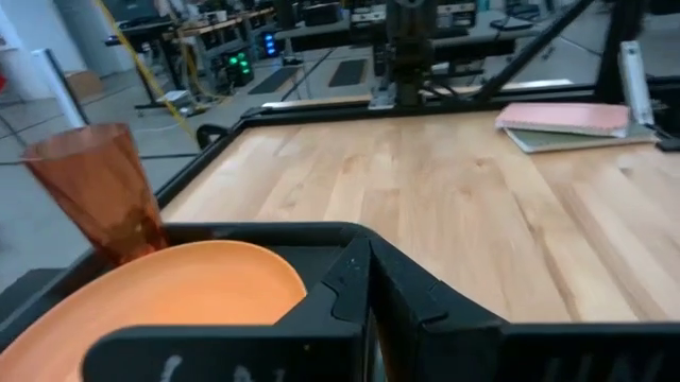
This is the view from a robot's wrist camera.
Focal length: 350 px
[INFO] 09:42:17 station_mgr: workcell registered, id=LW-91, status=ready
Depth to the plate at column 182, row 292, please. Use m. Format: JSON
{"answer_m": 0.36}
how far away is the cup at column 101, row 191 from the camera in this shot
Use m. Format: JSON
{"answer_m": 0.33}
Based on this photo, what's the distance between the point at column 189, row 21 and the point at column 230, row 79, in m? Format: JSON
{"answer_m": 1.02}
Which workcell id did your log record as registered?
The log recorded the workcell id as LW-91.
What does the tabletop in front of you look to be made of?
Light-coloured wood
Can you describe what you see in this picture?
I see a wooden tabletop with a pink and a green notebook-like item stacked at the far right, an orange plate and a tilted amber cup in a dark container at the near left, my dark gripper in front, and a workshop-like room behind.
